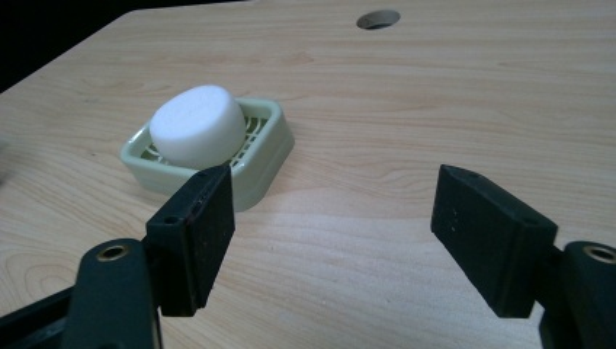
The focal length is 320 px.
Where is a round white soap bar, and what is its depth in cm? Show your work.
Position in the image: (198, 124)
Endpoints: (159, 153), (238, 106)
Size in pixels = sqrt((238 - 159)^2 + (153 - 106)^2) = 92 px
Real size ≈ 6.3 cm
Depth = focal length * real size / size in pixels = 320 * 6.3 / 92 = 21.9 cm
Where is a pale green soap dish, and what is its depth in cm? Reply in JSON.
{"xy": [257, 160], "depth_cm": 21.3}
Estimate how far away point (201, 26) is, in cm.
48.0
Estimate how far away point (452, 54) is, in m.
0.29
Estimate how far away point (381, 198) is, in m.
0.20
